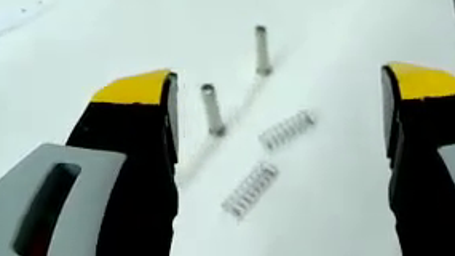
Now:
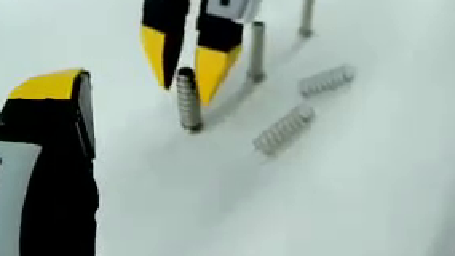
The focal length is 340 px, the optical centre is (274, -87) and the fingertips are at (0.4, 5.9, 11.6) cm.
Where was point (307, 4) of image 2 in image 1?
[259, 45]
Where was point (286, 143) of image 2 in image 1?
[253, 201]
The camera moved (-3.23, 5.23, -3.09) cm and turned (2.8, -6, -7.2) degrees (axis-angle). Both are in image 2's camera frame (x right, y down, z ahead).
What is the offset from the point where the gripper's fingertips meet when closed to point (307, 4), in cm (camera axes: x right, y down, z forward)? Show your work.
Same point in image 1: (259, 45)
Lens distortion: too large to triangulate
Depth ≈ 34.7 cm
Right of the camera ≈ 3.5 cm
Down from the camera ≈ 9.5 cm
Offset = (right, down, depth) - fingertips = (3.5, 9.5, 34.7) - (0.4, 5.9, 11.6) = (3.1, 3.6, 23.1) cm
Between the fingers? no
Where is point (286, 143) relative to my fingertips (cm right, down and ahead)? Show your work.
Same point in image 1: (253, 201)
Lens distortion: too large to triangulate
Depth ≈ 20.6 cm
Right of the camera ≈ 0.9 cm
Down from the camera ≈ 16.7 cm
Offset = (right, down, depth) - fingertips = (0.9, 16.7, 20.6) - (0.4, 5.9, 11.6) = (0.5, 10.8, 9.0) cm
Between the fingers? no
